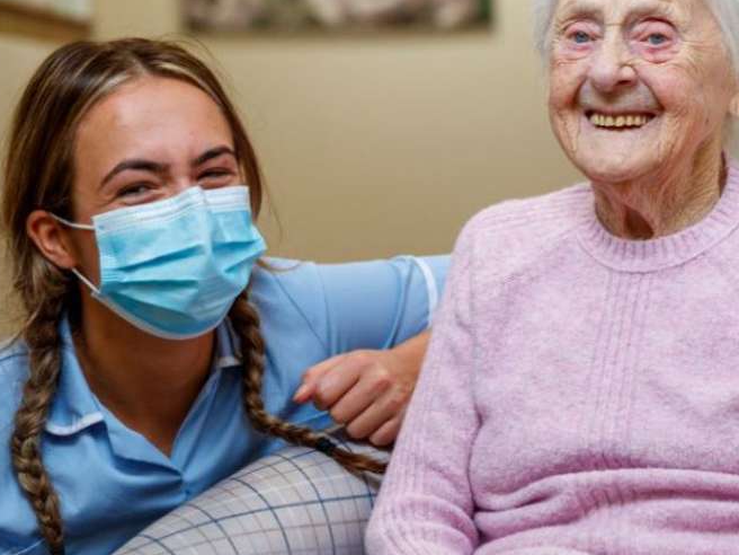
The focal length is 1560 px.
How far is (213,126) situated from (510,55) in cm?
380

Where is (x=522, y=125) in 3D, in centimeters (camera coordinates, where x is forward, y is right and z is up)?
(572, 56, 56)

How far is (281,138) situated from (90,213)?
379 cm

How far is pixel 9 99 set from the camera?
4290 mm

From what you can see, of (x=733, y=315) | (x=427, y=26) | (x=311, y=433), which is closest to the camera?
(x=733, y=315)

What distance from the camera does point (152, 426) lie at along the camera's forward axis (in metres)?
2.09

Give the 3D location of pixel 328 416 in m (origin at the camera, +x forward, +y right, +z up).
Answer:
(2.23, -0.06, -0.20)

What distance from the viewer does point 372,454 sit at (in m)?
2.11

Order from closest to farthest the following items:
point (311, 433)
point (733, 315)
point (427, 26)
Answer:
point (733, 315)
point (311, 433)
point (427, 26)

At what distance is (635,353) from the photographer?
1.83 m

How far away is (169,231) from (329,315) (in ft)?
1.13

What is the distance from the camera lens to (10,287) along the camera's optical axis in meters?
2.20

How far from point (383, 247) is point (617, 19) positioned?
3928mm

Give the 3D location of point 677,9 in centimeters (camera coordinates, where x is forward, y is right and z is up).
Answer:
(184, 36, 32)

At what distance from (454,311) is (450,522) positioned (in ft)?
0.88

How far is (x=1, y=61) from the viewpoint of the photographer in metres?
4.25

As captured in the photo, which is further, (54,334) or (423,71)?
(423,71)

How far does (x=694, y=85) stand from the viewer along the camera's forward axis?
1.83 m

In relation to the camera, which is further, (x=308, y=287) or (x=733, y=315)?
(x=308, y=287)

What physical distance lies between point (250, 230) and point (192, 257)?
0.10 m

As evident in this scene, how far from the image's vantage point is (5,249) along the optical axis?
2214 mm

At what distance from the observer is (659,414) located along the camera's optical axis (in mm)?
1791
